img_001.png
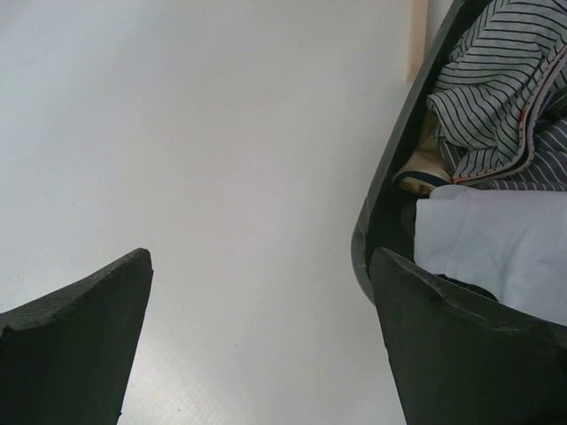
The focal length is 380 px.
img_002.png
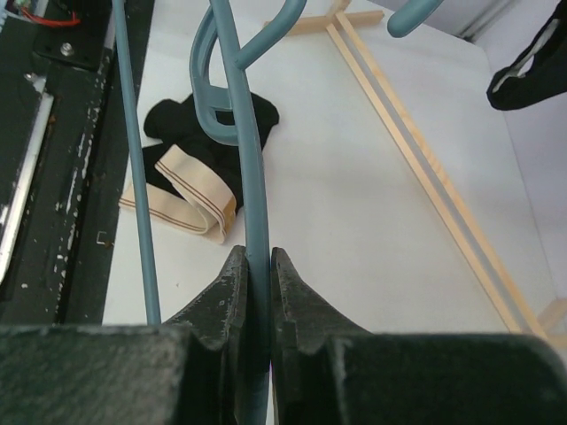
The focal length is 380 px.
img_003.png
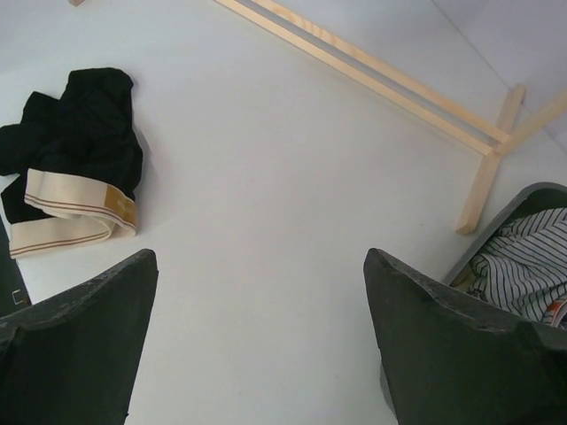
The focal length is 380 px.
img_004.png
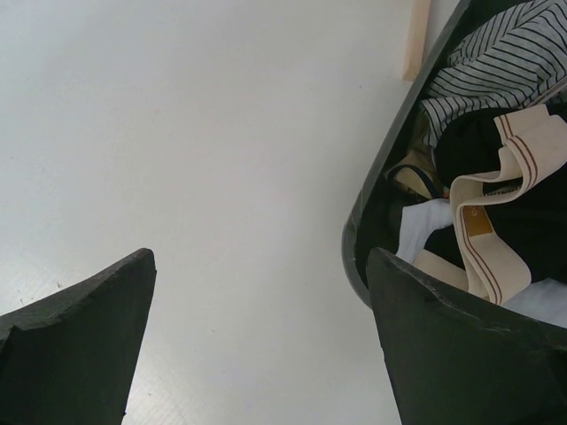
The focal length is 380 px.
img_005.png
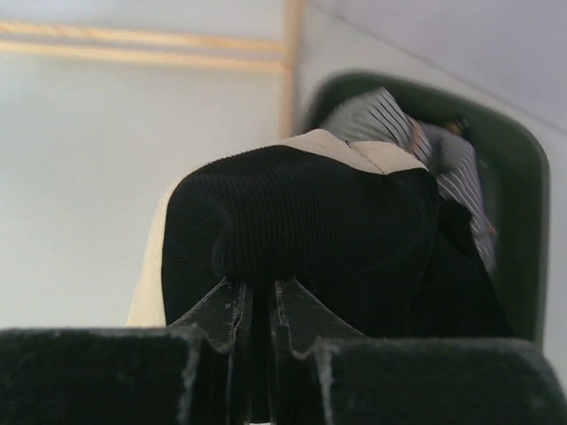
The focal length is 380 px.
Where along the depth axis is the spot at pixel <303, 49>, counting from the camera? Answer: 487 millimetres.
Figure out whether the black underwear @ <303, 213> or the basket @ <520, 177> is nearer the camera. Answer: The black underwear.
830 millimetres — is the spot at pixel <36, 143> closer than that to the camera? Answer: yes
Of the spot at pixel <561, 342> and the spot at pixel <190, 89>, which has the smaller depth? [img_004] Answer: The closer one is the spot at pixel <561, 342>.
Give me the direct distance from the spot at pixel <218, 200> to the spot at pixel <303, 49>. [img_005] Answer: The distance is about 423 millimetres.
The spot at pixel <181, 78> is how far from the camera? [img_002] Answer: It's about 496 millimetres away.
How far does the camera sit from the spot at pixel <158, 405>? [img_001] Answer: 344 millimetres or so.
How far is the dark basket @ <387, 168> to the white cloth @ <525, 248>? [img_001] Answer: Close to 111 millimetres.
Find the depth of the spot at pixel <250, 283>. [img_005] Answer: About 105 millimetres.
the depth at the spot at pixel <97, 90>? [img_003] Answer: Approximately 424 millimetres.
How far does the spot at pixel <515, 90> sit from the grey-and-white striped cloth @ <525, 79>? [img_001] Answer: 9 millimetres
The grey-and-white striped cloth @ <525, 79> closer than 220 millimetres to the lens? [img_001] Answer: no
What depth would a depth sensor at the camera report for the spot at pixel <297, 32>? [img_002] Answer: That's 622 millimetres.
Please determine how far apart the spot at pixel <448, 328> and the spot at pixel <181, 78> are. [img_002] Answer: approx 490 millimetres
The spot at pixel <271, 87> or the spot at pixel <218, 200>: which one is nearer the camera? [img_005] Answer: It's the spot at pixel <218, 200>.
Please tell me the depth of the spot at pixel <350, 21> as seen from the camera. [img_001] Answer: 422 millimetres from the camera.
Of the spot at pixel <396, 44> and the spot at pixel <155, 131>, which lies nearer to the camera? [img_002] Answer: It's the spot at pixel <155, 131>.
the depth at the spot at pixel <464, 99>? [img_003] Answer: Roughly 571 millimetres from the viewpoint.
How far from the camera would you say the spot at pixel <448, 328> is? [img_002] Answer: 529 millimetres.
